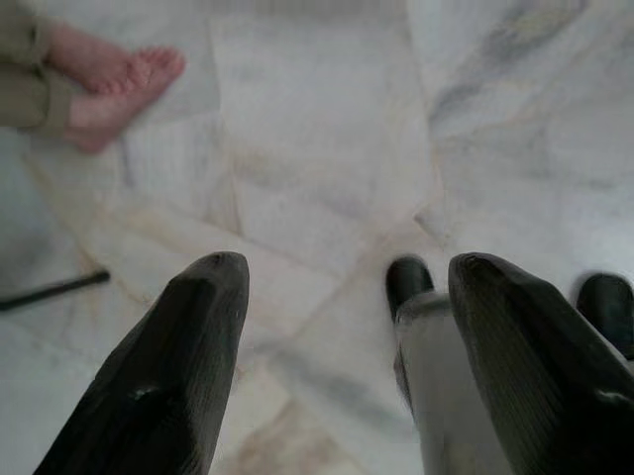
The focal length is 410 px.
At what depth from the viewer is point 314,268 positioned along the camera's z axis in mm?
657

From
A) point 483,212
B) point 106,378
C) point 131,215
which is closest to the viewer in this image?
point 106,378

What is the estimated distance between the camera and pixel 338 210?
2.144ft

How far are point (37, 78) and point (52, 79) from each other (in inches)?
1.04

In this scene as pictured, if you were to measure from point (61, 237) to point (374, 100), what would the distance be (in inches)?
26.47

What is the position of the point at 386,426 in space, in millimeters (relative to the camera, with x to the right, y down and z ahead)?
(107, 299, 631)

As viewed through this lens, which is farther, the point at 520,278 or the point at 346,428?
the point at 346,428

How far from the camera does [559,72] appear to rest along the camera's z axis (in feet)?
2.04

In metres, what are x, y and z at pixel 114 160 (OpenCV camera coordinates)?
(-0.384, -0.141, 0.758)

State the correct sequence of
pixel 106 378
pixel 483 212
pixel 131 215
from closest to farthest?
pixel 106 378
pixel 483 212
pixel 131 215

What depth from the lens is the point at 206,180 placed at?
0.69 m

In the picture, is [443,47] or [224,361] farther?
[443,47]

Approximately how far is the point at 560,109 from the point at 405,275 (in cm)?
34.7

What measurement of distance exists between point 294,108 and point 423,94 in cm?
20.9

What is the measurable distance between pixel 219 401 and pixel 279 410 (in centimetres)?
63.7

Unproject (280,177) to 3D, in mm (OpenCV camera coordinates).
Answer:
(-63, -97, 670)

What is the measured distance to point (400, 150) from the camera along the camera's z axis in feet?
2.10

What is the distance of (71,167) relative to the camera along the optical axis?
0.80 metres

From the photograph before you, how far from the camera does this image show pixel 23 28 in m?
0.50

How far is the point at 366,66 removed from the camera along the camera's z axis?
2.144ft

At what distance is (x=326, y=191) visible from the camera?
2.157 ft

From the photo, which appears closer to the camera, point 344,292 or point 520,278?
point 520,278

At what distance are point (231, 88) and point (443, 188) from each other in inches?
15.38
